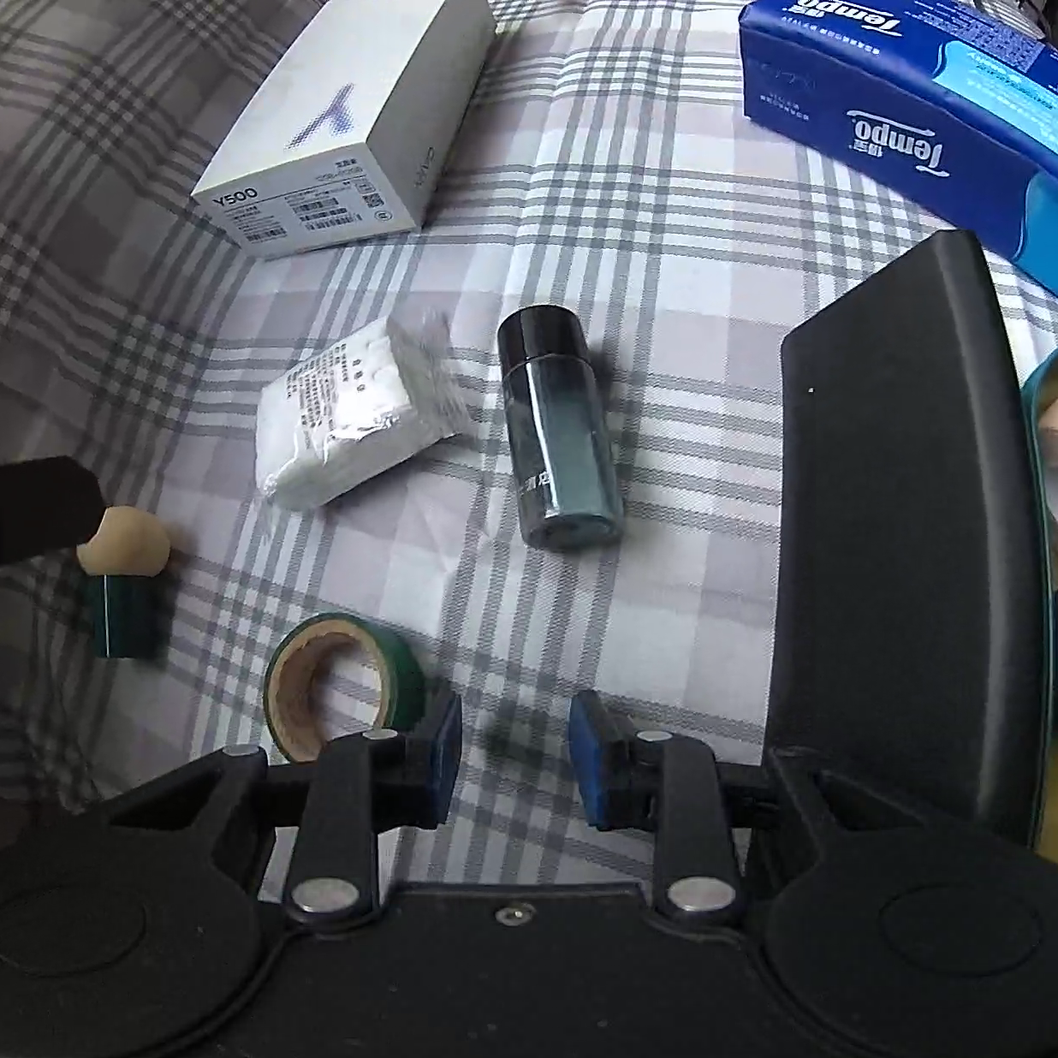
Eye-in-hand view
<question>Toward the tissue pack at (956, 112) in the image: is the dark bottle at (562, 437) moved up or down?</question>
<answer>up</answer>
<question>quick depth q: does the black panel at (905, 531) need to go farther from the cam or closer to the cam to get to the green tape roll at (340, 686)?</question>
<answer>farther</answer>
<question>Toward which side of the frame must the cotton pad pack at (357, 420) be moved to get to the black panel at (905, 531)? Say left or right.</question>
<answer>right</answer>
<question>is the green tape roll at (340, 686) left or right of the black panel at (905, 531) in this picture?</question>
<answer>left</answer>
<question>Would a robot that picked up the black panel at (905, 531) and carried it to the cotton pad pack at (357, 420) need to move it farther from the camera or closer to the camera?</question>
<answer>farther</answer>
